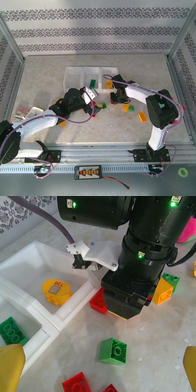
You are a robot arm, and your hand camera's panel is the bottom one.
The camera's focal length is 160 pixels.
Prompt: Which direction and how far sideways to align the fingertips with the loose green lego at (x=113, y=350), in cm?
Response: 1.5 cm to the right

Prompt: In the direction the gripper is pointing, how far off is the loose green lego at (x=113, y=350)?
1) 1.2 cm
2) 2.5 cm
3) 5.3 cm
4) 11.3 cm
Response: 4)

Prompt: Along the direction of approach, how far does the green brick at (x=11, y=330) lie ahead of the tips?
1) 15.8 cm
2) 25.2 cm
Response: 1)

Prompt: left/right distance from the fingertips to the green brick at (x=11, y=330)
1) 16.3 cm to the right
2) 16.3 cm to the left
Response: 2)

